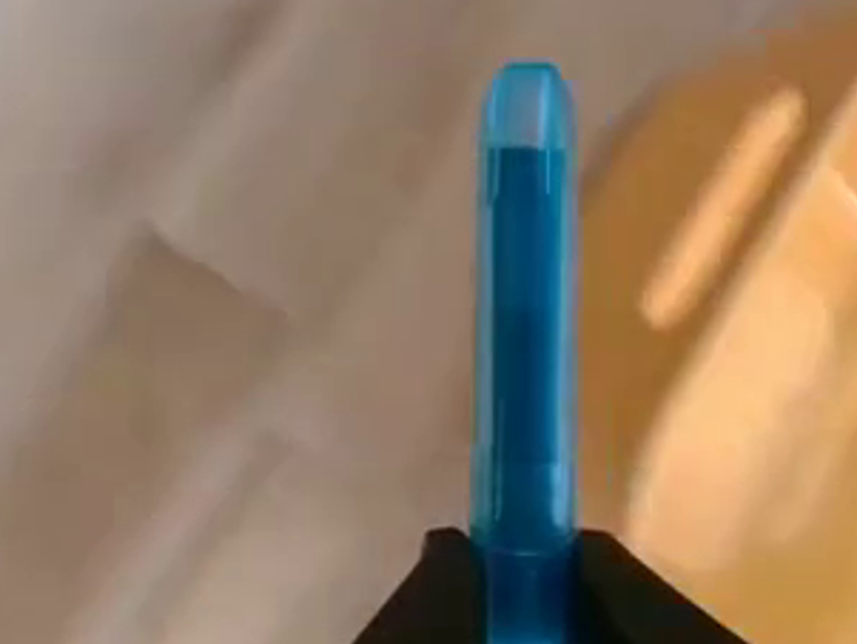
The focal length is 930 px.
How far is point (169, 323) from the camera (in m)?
0.185
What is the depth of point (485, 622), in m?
0.089
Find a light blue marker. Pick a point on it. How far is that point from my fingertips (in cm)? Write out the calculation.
Where the fingertips would meet: at (528, 570), depth ≈ 10.9 cm
Light blue marker: at (522, 508), depth ≈ 10.0 cm
Forward = object depth - fingertip depth = 10.0 - 10.9 = -0.9 cm
Right of the fingertips ≈ -0.2 cm
Down from the fingertips ≈ -0.8 cm
Total distance = sqrt(forward^2 + right^2 + down^2) = sqrt((-0.9)^2 + (-0.2)^2 + (-0.8)^2) = 1.2 cm
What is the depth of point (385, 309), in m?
0.205
